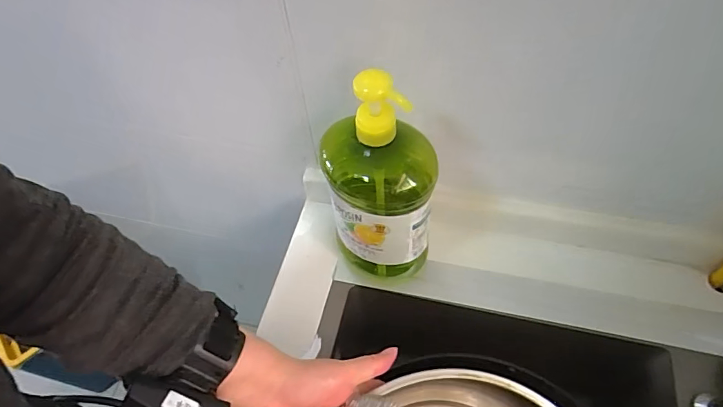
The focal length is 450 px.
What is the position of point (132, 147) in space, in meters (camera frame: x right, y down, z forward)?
(-0.303, -0.074, 0.602)

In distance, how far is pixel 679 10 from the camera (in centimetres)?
37.3

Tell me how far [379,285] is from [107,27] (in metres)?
0.407

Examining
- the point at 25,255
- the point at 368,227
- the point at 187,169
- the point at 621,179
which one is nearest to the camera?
the point at 25,255

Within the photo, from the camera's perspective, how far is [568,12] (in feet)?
1.299

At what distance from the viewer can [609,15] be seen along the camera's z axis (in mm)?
391

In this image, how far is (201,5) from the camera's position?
1.395ft

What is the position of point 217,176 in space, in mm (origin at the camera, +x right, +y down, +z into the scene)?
(-202, -37, 636)

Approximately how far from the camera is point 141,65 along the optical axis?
0.499 metres

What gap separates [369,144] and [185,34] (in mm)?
226

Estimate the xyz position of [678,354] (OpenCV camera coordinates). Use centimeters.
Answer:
(33.7, 16.1, 48.2)

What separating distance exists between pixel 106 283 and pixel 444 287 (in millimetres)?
365

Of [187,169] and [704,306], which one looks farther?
[187,169]

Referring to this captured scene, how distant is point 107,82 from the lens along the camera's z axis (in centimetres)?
52.3

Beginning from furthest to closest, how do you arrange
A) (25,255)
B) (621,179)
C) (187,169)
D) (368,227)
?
(187,169) > (621,179) > (368,227) > (25,255)

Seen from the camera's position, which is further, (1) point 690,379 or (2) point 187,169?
(2) point 187,169

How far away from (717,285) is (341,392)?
17.89 inches

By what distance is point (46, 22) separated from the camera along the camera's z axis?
47.1cm

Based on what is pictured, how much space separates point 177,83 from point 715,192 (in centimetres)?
58.9

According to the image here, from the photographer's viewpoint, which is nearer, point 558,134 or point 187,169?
point 558,134

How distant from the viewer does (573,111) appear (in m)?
0.482

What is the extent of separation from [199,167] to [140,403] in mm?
380

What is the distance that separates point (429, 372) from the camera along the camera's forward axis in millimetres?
402
